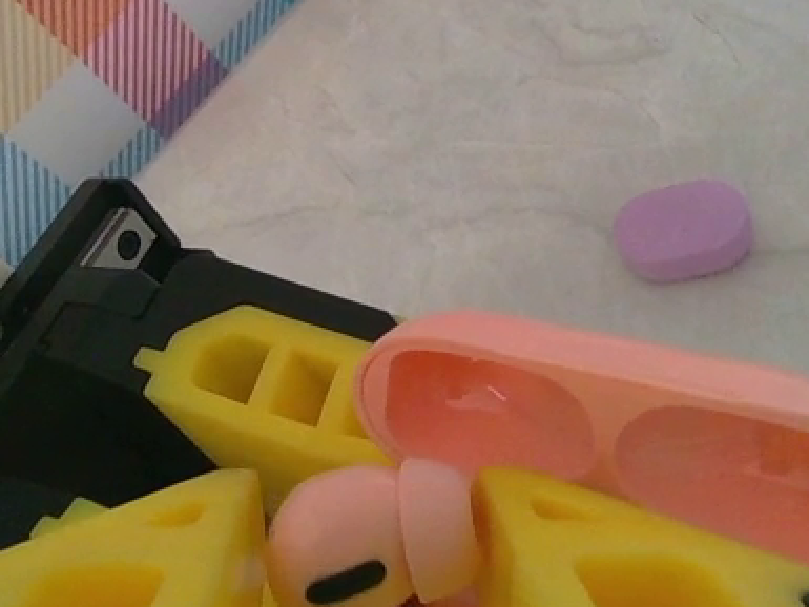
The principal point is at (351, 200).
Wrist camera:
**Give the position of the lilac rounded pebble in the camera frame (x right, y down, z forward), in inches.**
(5.9, 0.5, 14.6)

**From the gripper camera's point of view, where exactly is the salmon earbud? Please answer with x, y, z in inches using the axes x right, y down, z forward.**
(0.1, 1.3, 3.2)

